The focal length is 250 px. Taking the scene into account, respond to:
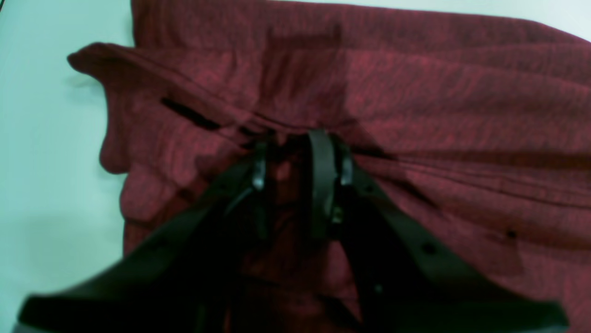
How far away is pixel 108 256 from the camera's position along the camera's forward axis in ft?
0.488

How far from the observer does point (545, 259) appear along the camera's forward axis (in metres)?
0.117

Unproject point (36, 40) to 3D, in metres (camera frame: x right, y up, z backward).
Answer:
(-0.157, 0.076, -0.145)

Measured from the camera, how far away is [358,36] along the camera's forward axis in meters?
0.126

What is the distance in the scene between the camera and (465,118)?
0.121 m

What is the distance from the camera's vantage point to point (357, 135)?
0.391 ft

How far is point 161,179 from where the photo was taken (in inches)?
4.73

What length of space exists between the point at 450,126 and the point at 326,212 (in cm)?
7.7

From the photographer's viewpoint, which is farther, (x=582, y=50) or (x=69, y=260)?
(x=69, y=260)

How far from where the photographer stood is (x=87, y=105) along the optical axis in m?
0.142

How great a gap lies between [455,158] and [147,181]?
149 mm

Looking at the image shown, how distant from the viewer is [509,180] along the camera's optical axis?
0.391 ft

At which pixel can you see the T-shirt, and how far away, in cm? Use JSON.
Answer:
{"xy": [438, 92], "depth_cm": 11.8}

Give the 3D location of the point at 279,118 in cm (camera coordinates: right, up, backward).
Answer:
(-1.0, 2.4, -12.1)

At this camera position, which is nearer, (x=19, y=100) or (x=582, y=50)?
(x=582, y=50)

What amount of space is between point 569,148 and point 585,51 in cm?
4.5

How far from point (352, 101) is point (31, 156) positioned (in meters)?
0.199
